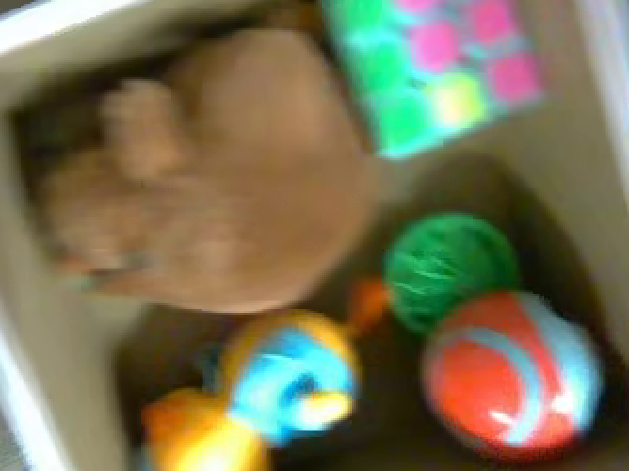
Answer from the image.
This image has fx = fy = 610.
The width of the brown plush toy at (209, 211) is 0.11 metres.
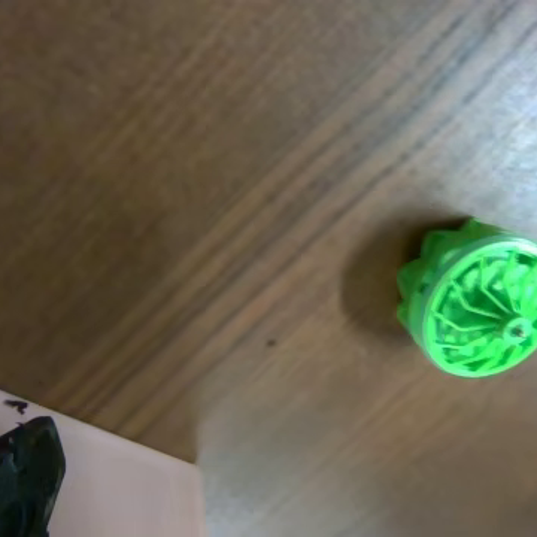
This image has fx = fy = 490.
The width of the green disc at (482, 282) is 0.05 metres.
